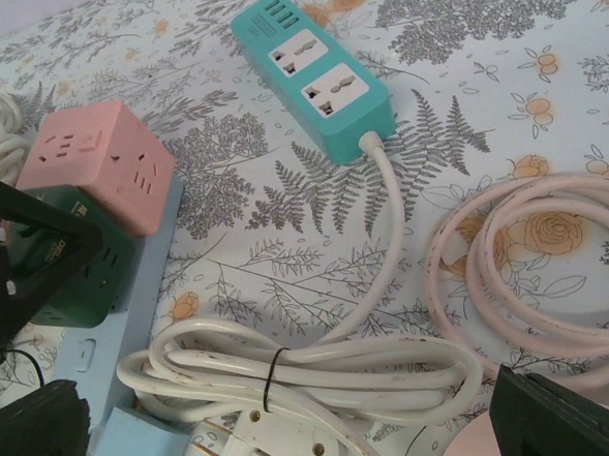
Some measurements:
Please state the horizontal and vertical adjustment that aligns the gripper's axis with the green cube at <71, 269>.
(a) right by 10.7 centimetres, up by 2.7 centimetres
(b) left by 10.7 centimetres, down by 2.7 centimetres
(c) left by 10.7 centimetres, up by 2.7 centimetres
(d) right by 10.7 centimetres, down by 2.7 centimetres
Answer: b
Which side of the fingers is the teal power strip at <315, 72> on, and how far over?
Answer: Right by 0.9 centimetres
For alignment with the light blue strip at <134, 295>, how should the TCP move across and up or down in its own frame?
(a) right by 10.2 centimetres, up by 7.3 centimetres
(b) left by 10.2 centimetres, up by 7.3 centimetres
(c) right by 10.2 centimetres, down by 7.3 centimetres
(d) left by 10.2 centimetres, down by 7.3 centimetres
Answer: d
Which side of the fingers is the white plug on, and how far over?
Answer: Left by 1.2 centimetres
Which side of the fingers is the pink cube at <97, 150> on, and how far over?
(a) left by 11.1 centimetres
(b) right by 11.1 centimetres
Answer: a
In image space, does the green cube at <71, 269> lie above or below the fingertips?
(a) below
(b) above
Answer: b
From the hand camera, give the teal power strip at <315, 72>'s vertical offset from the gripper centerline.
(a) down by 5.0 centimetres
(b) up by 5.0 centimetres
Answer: b
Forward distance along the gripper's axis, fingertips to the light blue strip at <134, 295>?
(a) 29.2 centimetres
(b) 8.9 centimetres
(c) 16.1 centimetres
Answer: c
